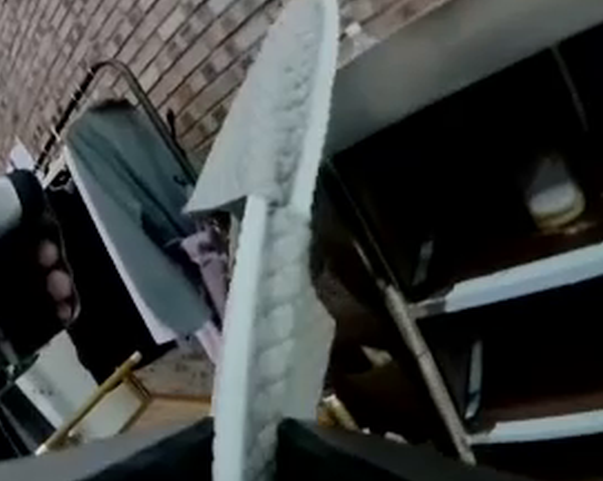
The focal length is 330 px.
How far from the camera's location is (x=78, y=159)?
0.59 m

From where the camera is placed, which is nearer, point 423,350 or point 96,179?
point 423,350

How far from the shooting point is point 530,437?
462mm

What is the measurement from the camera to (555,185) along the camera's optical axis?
18.15 inches

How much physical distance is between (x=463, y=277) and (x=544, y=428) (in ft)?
1.00

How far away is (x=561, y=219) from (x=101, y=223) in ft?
2.62

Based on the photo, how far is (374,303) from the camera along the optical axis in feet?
1.52

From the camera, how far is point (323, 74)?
0.11 meters

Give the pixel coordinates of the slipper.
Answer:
[281, 130]

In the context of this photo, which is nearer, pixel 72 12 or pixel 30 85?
pixel 72 12

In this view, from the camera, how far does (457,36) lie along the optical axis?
0.28 m

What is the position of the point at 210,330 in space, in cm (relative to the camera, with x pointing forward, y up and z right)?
(83.2, -23.5, -23.4)

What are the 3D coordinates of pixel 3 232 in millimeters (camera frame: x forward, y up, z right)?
(108, 5, -123)

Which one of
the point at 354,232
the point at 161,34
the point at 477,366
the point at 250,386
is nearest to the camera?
the point at 250,386

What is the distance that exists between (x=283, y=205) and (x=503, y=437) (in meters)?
0.63

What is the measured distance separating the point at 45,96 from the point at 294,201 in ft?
5.33

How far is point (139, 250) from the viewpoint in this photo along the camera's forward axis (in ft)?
2.03

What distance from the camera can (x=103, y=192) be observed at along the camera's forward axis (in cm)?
60.1
